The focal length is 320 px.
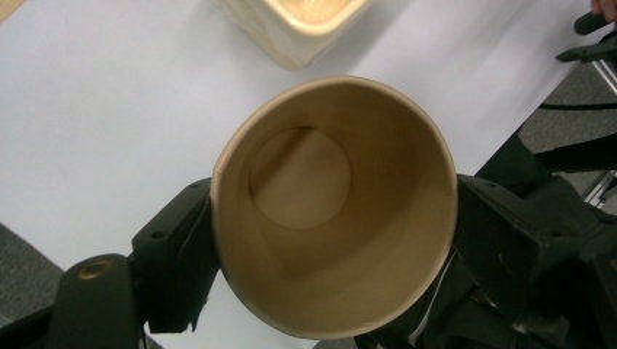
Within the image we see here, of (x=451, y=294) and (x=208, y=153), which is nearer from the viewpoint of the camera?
(x=208, y=153)

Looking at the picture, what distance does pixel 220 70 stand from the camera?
1.173 ft

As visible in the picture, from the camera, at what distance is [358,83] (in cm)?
7.4

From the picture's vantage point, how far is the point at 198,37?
351 millimetres

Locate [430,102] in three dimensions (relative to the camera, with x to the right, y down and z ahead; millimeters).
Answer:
(154, -92, 401)

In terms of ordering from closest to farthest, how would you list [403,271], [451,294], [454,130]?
[403,271] → [454,130] → [451,294]

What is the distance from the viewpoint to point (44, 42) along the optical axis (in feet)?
1.073

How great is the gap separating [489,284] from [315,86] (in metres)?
0.063

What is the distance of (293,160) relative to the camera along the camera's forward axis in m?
0.159

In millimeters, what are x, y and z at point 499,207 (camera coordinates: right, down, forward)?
(44, 7, 73)

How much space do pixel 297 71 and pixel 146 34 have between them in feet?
0.557

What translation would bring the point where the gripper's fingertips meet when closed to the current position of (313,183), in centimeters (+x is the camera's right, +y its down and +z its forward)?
(-0.7, -0.3, 4.7)

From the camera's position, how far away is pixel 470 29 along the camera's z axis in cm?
39.9

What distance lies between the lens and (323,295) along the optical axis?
9.4 centimetres

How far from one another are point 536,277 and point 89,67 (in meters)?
0.414

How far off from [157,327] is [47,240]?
0.380 metres

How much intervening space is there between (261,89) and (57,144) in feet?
0.747

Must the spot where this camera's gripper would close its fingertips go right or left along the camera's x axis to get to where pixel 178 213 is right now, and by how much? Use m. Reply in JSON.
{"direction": "left", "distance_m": 0.039}

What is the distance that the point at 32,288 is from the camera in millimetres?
1017

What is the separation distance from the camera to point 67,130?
0.338 m

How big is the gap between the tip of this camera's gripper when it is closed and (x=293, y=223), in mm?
54

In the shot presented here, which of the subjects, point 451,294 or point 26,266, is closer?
point 451,294

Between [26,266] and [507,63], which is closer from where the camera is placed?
[507,63]

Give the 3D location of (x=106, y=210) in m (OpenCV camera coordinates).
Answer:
(-0.226, 0.040, 0.351)

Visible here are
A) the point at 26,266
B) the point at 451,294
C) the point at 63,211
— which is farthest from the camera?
the point at 26,266

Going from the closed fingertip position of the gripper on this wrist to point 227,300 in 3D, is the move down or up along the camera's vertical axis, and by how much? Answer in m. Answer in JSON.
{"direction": "down", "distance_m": 0.144}

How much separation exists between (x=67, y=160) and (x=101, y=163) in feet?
0.111
